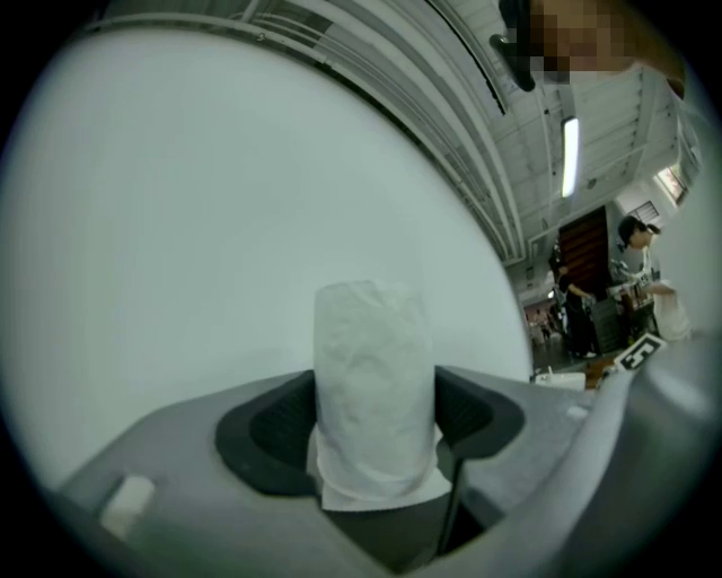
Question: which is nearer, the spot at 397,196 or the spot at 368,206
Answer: the spot at 368,206

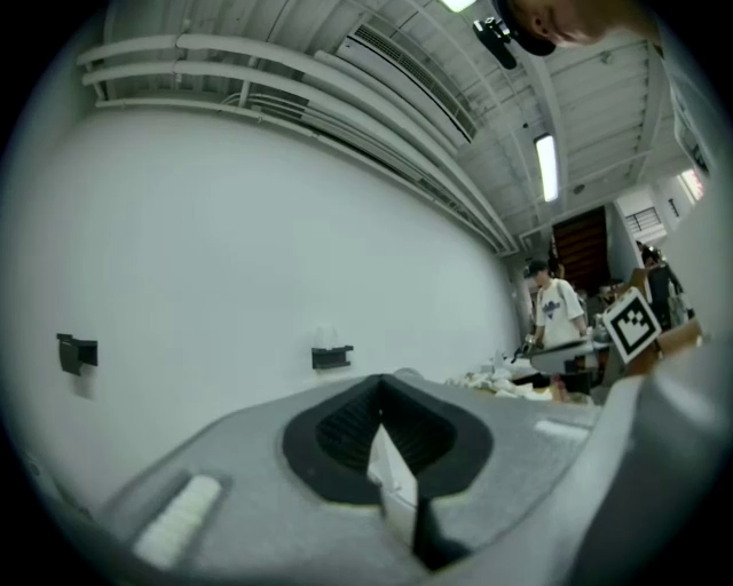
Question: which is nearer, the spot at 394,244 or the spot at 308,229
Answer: the spot at 308,229

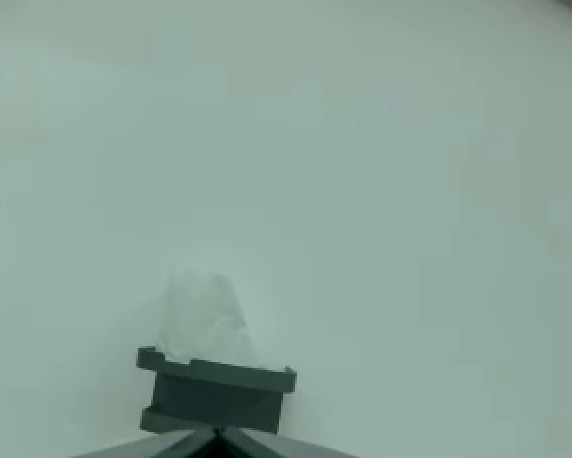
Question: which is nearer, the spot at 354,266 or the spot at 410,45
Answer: the spot at 354,266

